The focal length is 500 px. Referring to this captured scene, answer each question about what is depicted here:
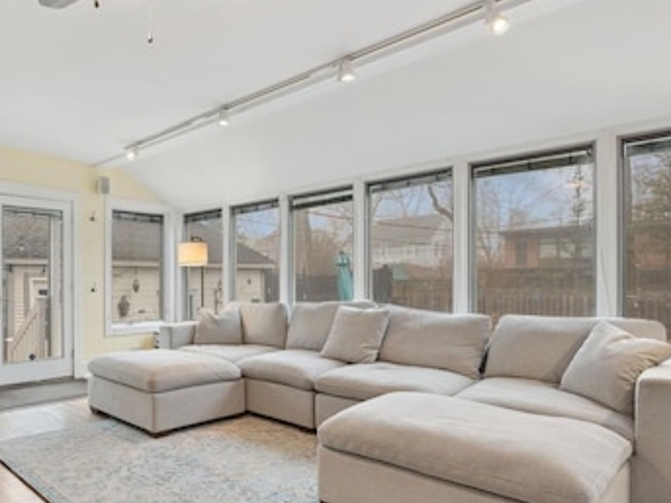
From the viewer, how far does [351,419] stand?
7.99ft

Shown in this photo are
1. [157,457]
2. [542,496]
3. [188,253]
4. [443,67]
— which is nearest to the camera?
[542,496]

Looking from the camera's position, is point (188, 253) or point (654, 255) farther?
point (188, 253)

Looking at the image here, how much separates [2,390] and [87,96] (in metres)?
3.05

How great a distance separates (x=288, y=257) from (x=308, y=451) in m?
2.72

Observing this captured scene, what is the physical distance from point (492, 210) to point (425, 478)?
2.80 meters

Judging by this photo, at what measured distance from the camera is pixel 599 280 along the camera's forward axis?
4.02 meters

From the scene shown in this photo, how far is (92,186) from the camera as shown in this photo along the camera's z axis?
5.54 metres

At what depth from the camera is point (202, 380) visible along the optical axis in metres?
3.62

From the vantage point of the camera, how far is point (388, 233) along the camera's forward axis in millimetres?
5067

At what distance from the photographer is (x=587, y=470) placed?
2033 millimetres

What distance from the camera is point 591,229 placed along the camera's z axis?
4.14 m

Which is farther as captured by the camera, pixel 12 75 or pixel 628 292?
pixel 628 292

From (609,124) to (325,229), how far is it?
2509mm

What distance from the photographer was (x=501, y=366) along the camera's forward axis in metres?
3.65

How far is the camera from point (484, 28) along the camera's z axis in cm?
306

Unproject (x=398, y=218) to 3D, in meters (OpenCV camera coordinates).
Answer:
(0.52, -0.29, 5.02)

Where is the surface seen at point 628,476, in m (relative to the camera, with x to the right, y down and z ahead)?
(1.28, 1.03, 2.60)

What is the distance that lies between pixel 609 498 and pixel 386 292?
116 inches

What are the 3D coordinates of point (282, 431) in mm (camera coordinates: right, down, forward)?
(-410, 1342, 3681)

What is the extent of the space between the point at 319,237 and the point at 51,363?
328 cm

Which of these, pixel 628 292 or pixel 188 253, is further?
pixel 188 253

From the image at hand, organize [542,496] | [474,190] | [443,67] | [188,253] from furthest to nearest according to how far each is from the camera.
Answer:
[188,253], [474,190], [443,67], [542,496]
